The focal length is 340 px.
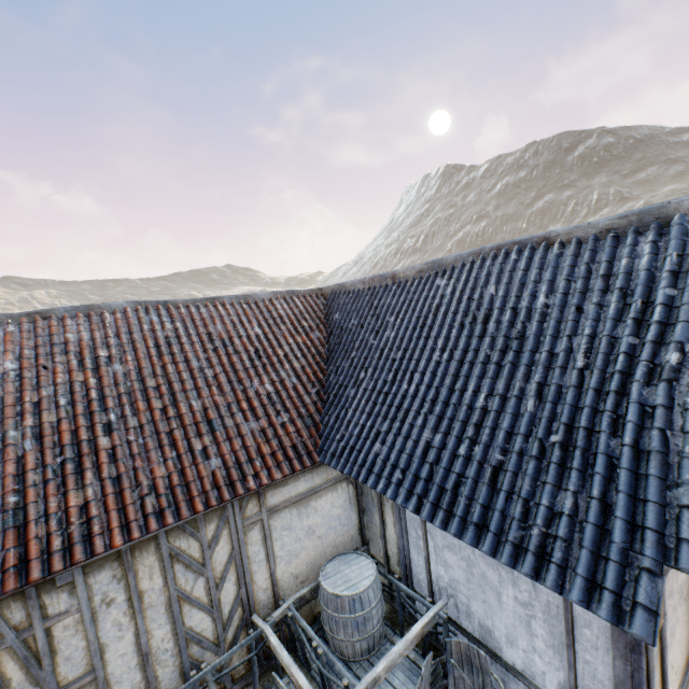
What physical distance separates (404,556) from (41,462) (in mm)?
5453

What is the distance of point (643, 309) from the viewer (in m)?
3.39

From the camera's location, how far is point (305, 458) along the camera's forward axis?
565 centimetres

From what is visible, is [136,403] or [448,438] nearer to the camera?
[448,438]

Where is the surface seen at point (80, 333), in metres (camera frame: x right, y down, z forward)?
(-4.56, -0.19, 5.94)

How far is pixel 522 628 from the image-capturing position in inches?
163

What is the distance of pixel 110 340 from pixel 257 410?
9.36 ft

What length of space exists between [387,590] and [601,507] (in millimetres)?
4288

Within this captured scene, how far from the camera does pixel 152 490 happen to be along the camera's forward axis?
4.65m

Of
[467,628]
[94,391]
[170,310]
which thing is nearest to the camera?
[467,628]

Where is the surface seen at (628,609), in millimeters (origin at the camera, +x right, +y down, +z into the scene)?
(2012, 1882, 2443)

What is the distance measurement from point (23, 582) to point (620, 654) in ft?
19.9

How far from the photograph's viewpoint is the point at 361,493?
21.2 feet

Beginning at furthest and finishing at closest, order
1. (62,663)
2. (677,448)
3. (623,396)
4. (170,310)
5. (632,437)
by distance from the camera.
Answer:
1. (170,310)
2. (62,663)
3. (623,396)
4. (632,437)
5. (677,448)

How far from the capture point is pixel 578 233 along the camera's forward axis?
14.2 feet

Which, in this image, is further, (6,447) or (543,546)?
(6,447)

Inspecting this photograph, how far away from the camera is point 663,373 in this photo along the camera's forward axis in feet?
9.78

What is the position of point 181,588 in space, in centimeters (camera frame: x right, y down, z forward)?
(-221, 331, 467)

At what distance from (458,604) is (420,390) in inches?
123

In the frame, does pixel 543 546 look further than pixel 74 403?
No

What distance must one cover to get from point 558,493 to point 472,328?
2340mm

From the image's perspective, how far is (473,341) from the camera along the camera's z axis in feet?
15.5

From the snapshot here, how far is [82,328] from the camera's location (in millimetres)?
6000
